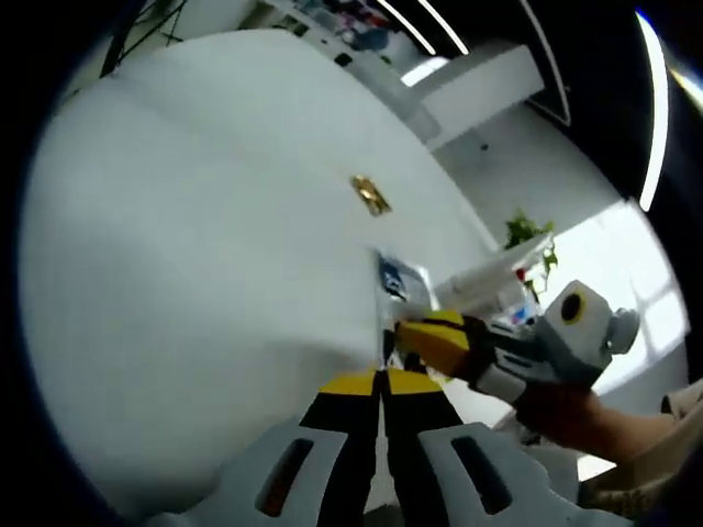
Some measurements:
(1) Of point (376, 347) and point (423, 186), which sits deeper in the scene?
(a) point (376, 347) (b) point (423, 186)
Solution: b
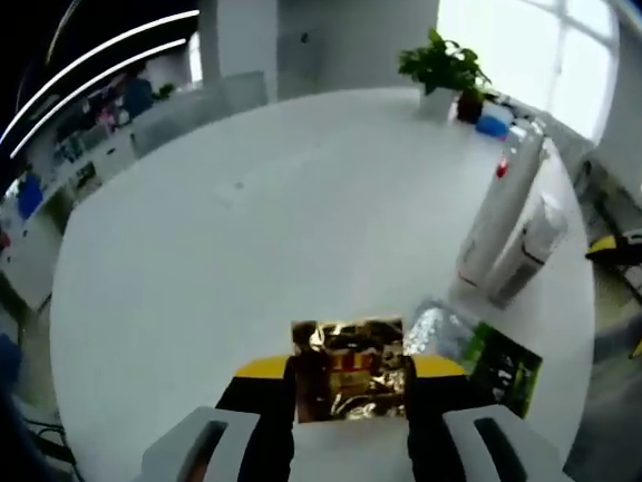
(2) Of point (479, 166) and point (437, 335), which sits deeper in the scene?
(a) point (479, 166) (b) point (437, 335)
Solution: a
